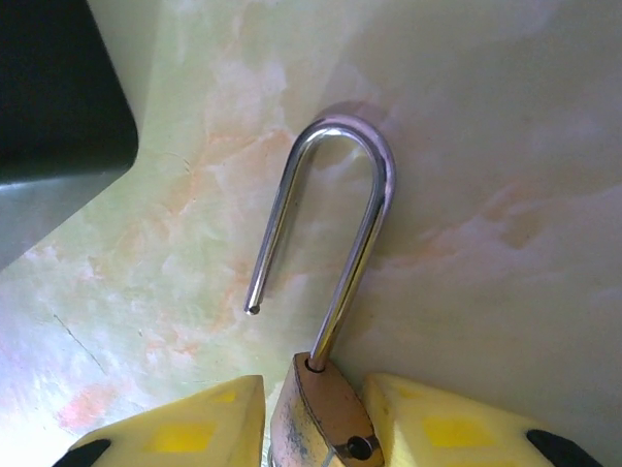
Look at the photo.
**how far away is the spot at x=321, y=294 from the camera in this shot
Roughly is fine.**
Approximately 9 cm

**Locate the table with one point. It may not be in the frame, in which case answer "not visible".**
x=494, y=141

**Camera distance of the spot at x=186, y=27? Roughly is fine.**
Approximately 10 cm

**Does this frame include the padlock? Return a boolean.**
True

